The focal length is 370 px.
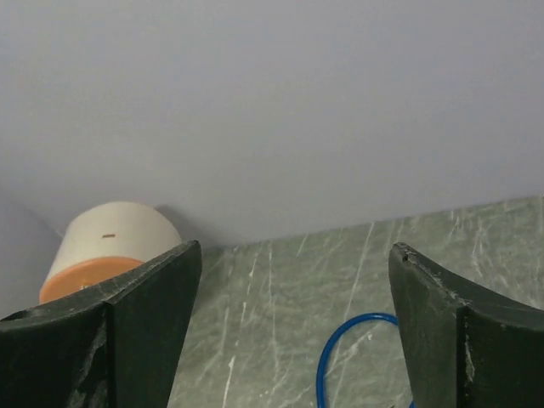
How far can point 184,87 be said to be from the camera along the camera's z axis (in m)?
0.634

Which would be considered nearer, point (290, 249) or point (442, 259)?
point (442, 259)

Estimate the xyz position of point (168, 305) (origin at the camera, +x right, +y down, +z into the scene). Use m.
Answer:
(-0.032, 0.031, 0.118)

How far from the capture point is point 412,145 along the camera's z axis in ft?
2.071

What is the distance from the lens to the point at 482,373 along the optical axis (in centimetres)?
6.5

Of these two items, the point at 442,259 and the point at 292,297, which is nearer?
the point at 442,259

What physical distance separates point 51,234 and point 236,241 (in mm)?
496

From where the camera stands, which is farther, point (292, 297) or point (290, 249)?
point (290, 249)

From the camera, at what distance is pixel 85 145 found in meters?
0.769

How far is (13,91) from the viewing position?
0.706 metres

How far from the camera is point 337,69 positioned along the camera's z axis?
22.05 inches

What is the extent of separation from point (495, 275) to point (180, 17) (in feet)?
2.123

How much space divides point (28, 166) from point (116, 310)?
0.907 m

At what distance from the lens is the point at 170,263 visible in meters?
0.120

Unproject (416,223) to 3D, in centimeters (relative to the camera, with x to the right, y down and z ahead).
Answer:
(29.5, 4.1, 72.9)

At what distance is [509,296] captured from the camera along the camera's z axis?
55.7 cm

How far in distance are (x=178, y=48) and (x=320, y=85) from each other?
0.226 meters
